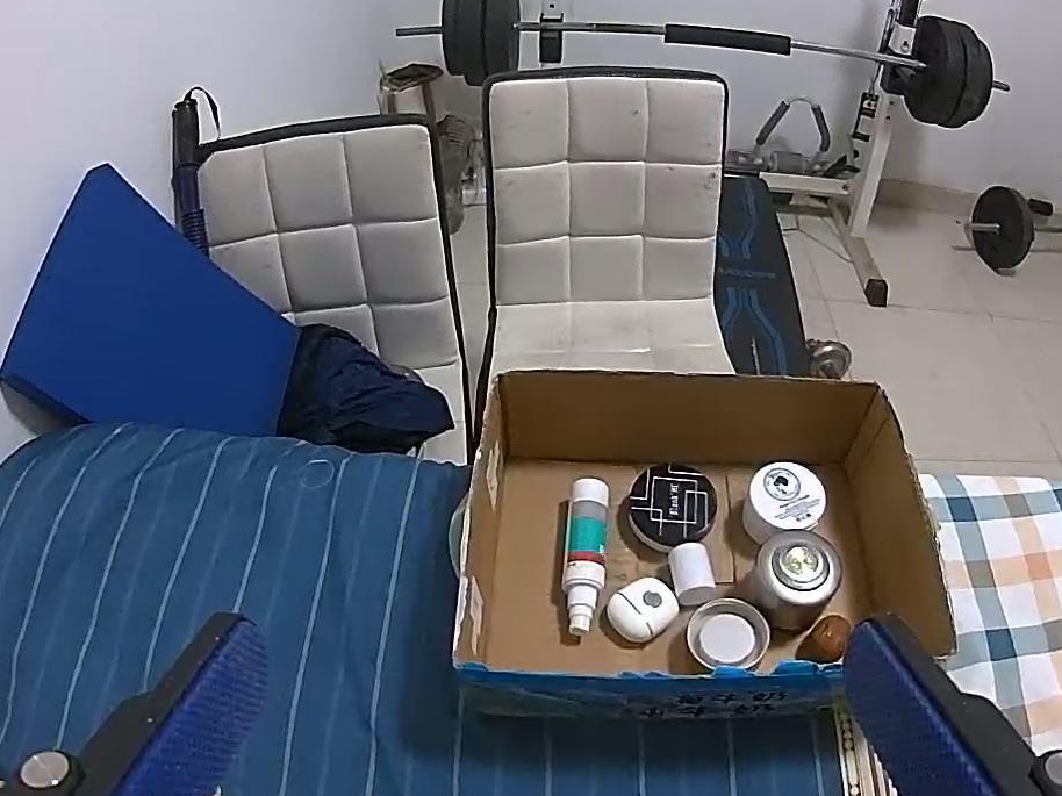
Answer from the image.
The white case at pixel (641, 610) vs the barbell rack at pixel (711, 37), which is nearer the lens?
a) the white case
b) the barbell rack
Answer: a
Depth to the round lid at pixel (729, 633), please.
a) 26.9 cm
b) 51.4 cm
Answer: b
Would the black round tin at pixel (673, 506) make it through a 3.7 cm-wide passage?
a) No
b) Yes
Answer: a
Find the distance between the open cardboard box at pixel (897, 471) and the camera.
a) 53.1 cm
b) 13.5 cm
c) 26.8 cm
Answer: a
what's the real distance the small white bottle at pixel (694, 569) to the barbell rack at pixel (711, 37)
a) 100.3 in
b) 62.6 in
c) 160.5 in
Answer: b
